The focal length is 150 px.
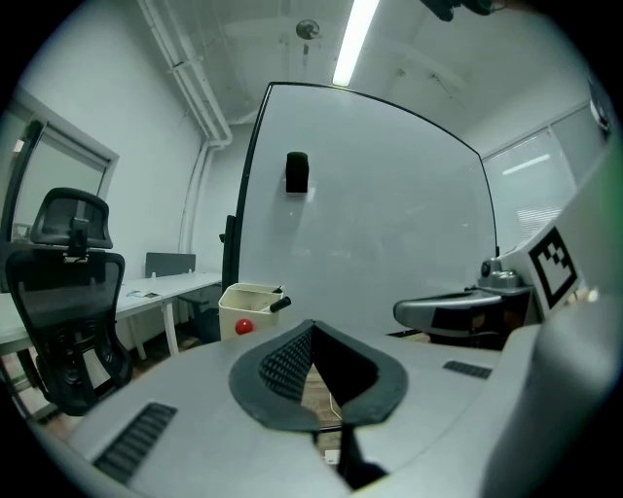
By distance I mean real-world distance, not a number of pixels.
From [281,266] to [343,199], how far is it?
9.19 inches

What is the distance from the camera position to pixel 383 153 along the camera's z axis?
39.3 centimetres

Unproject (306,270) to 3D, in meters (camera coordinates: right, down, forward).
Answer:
(-0.012, 0.054, 0.355)

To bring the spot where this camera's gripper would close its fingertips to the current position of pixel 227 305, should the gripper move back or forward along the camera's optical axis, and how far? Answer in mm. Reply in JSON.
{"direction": "forward", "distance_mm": 153}

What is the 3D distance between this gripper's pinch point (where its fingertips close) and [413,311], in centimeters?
8.7

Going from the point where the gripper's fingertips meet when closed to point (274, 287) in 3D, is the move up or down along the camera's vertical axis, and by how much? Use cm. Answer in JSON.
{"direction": "down", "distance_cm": 4.1}

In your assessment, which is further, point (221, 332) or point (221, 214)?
point (221, 214)

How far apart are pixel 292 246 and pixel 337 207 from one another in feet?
0.498

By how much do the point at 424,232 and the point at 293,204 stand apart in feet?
1.350

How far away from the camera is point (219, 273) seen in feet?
5.988

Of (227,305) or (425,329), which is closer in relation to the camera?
(425,329)

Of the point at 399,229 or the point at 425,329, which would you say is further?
the point at 399,229

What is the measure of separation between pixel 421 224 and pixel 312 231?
34.5 centimetres

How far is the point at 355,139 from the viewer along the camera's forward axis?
0.385 meters

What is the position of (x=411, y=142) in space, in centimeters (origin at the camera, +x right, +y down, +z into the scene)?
(37.4, -39.8, 41.3)

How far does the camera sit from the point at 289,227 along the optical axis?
1.167 ft

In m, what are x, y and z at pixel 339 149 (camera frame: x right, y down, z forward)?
(0.083, -0.291, 0.377)

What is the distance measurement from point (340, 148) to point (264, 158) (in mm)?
220

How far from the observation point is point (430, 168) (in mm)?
417

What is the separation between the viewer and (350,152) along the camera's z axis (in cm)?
38.0

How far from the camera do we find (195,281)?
4.016 feet

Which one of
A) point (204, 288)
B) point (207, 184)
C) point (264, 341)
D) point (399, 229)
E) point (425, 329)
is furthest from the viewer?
point (207, 184)

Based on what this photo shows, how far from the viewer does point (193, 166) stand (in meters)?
1.650

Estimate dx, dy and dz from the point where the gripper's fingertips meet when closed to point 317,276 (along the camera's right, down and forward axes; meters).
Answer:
(0.009, 0.016, 0.247)

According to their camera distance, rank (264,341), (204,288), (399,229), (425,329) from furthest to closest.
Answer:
1. (204,288)
2. (399,229)
3. (425,329)
4. (264,341)

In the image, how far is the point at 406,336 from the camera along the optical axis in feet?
1.226

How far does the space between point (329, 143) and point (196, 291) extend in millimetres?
1401
